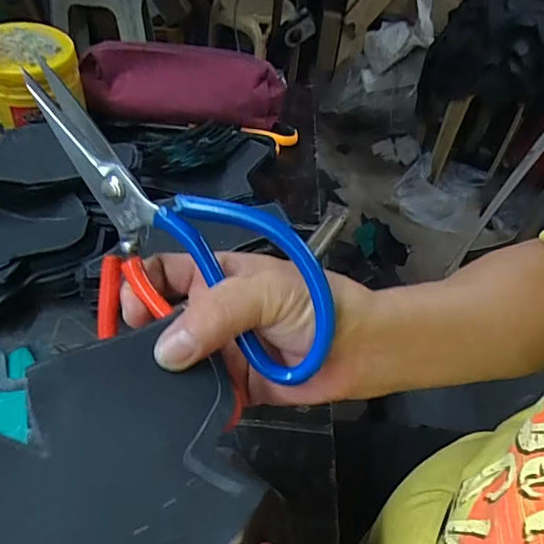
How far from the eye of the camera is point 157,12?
2.090 metres

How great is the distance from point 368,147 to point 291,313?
6.316ft

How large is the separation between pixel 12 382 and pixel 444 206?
64.06 inches

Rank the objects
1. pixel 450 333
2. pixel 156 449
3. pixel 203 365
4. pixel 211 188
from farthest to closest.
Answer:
pixel 211 188, pixel 450 333, pixel 203 365, pixel 156 449

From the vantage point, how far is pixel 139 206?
8.75 inches

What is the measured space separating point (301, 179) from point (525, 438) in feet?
1.249

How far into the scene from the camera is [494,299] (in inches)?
11.16

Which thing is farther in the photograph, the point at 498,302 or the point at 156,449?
the point at 498,302

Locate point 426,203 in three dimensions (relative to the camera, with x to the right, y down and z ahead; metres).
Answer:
(0.533, -0.232, 1.711)

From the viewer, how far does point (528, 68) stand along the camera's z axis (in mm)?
1496

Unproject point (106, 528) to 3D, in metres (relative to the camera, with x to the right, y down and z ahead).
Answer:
(-0.048, 0.075, 0.136)

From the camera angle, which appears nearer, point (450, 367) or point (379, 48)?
point (450, 367)

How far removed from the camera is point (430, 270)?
1.528 meters

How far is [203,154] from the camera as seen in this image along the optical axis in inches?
18.64

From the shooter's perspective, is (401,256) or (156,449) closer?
(156,449)

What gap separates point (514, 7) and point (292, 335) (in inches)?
62.45

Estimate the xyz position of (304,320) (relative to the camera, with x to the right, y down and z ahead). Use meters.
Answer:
(0.014, 0.021, 0.212)

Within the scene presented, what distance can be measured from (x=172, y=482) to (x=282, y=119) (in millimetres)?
532

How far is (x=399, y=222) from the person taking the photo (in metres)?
1.697

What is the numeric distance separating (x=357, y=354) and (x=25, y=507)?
14.9cm

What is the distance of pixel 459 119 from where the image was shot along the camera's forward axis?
5.445 ft

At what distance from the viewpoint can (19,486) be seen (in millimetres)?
137

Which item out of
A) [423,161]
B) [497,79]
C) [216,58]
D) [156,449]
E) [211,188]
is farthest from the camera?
[423,161]
